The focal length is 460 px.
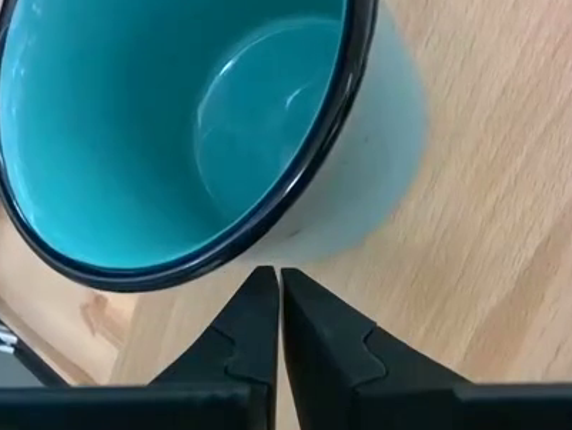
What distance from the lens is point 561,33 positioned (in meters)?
0.15

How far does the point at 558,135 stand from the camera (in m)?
0.15

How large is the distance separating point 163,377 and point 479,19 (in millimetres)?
158

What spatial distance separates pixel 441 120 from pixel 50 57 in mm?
129

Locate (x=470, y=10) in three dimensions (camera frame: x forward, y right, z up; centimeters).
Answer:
(16.4, 6.3, 7.0)

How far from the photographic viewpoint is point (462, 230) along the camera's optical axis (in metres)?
0.16

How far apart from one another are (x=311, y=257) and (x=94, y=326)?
322 millimetres

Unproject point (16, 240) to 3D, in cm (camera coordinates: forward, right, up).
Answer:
(49.1, -30.0, -2.9)

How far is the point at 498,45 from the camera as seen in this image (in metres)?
0.16

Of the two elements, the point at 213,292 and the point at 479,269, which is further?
the point at 213,292

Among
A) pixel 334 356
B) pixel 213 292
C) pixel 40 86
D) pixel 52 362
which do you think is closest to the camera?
pixel 334 356

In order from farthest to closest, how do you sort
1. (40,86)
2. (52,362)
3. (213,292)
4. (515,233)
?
1. (52,362)
2. (213,292)
3. (515,233)
4. (40,86)

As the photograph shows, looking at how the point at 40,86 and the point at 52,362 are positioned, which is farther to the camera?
the point at 52,362

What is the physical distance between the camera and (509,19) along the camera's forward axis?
159 millimetres

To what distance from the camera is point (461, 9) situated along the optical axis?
165 millimetres

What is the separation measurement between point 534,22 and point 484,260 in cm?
7.9

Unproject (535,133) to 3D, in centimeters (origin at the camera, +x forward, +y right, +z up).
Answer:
(15.3, 7.9, 2.6)

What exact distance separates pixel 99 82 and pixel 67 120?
0.055 ft

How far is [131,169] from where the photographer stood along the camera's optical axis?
0.16 meters

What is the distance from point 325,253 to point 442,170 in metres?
0.05

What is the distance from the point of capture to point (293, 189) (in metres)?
0.09

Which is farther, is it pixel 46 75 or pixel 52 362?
pixel 52 362

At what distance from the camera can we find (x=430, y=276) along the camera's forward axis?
163 millimetres
